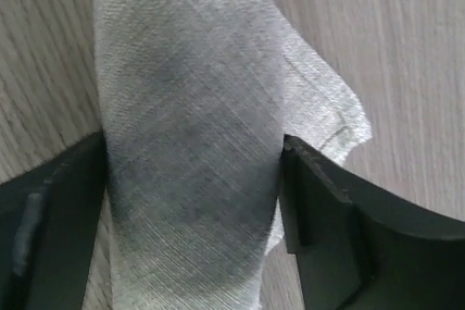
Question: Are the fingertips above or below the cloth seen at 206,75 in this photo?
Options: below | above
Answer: below

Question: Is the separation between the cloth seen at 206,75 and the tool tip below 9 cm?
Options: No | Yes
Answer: Yes

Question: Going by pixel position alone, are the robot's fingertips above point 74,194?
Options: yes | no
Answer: yes

